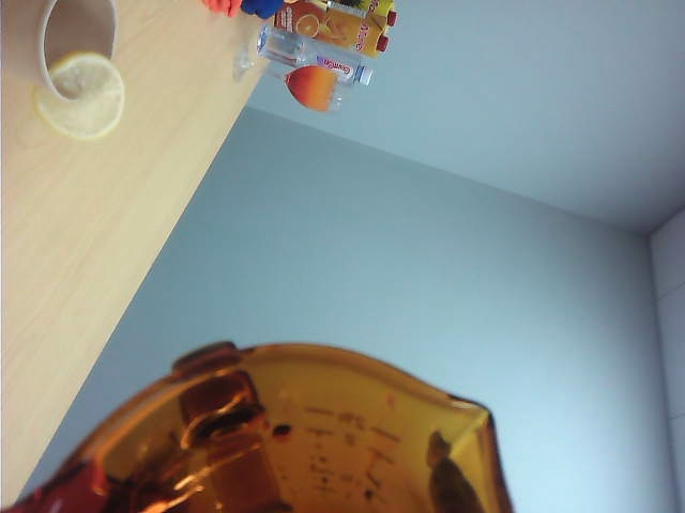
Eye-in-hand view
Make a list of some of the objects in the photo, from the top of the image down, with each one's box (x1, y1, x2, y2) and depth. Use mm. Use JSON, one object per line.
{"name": "white cup", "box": [0, 0, 117, 100], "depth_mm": 254}
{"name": "clear plastic water bottle", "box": [258, 25, 372, 86], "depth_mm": 977}
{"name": "lemon slice", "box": [33, 52, 125, 140], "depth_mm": 311}
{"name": "red object", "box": [285, 65, 337, 111], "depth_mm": 886}

